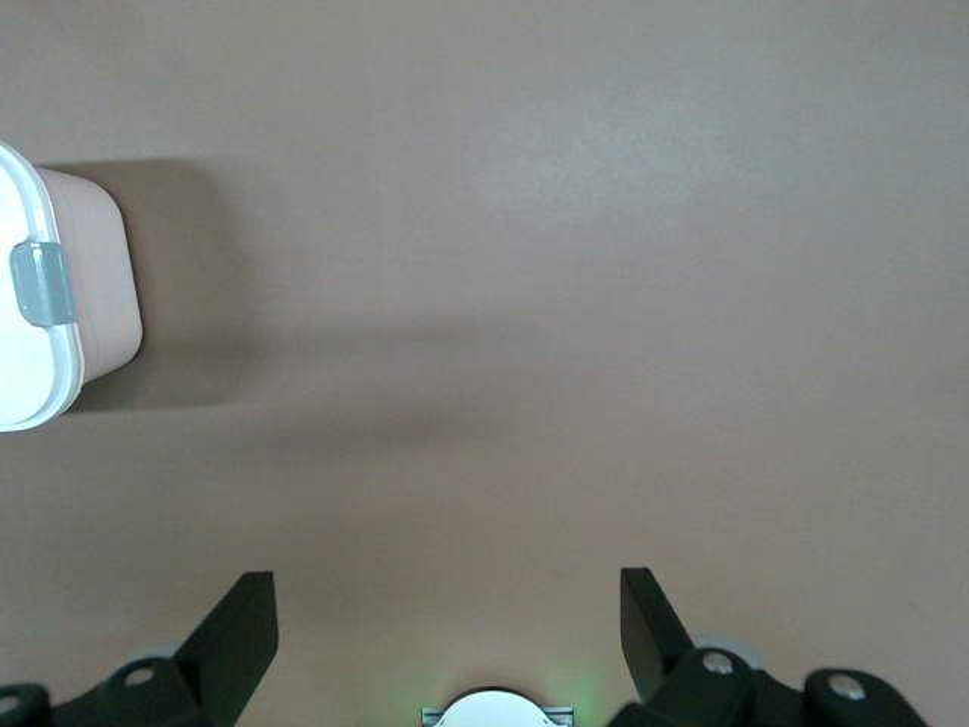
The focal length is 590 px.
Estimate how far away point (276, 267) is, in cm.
59.9
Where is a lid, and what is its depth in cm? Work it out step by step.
Location: (41, 362)
Endpoints: (41, 182), (41, 423)
Size in the image = 423 - 182 = 241 px
Real size ~ 19.9 cm
Distance from the camera = focal length * real size / size in the image = 590 * 19.9 / 241 = 48.7 cm
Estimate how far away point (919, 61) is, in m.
0.534
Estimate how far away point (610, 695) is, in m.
0.703
